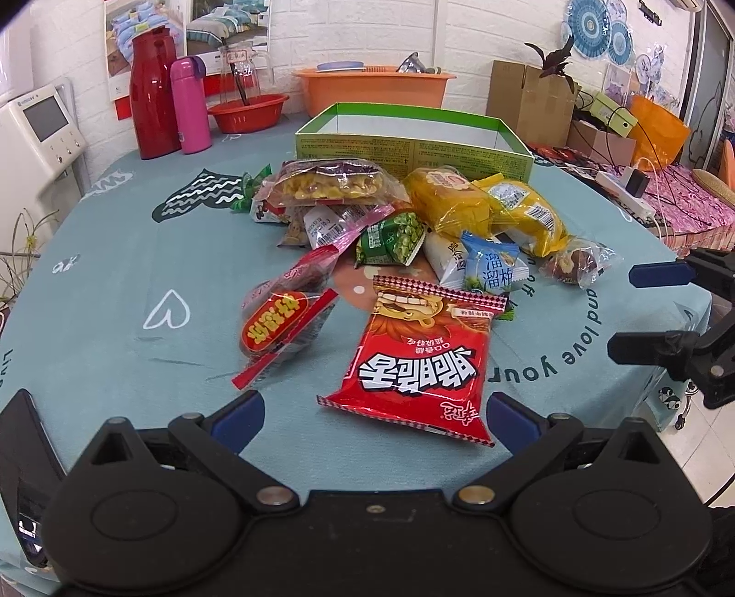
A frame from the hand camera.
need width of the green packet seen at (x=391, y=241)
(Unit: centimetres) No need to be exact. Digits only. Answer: 5
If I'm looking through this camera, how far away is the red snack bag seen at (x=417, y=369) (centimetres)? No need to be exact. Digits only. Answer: 18
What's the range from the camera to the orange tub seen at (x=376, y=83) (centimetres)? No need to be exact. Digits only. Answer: 53
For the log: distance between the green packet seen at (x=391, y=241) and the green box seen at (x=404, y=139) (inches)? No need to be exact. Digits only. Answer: 6
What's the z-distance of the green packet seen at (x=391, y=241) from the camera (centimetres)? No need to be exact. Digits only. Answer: 27
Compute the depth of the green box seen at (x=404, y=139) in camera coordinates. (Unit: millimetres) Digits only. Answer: 338
